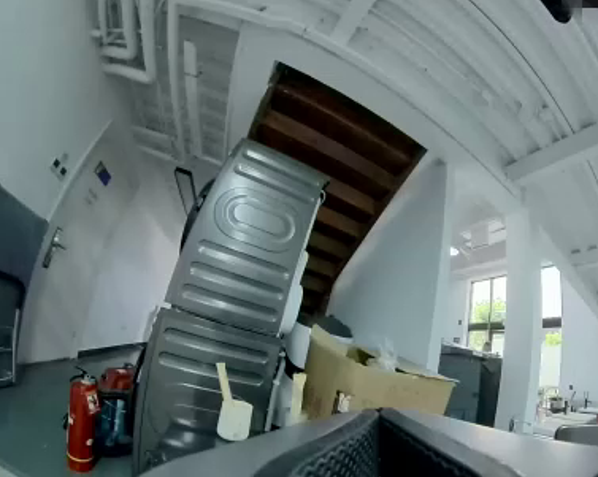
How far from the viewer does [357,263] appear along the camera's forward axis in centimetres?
241.6

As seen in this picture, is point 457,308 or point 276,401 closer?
point 276,401

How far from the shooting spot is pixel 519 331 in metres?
1.17

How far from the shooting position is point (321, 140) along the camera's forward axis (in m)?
1.88

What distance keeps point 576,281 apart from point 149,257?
5844 mm

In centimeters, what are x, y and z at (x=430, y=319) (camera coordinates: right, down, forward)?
(73.4, 44.4, 115.3)

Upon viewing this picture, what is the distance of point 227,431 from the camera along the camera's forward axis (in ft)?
1.65

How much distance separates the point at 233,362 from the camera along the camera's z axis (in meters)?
0.87

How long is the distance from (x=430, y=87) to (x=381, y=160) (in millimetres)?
682

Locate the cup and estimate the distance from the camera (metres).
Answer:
(233, 420), 0.525 metres

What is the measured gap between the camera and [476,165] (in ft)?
4.94

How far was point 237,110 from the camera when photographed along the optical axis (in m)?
1.87

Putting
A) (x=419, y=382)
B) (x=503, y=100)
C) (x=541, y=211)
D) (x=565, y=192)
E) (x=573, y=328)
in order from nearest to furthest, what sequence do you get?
1. (x=419, y=382)
2. (x=503, y=100)
3. (x=565, y=192)
4. (x=541, y=211)
5. (x=573, y=328)

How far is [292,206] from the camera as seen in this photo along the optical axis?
1164 mm

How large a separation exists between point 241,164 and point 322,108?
0.90 m

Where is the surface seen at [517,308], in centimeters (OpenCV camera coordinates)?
(165.1, 46.7, 127.3)

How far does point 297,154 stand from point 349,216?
0.73 meters

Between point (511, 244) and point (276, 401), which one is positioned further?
point (511, 244)
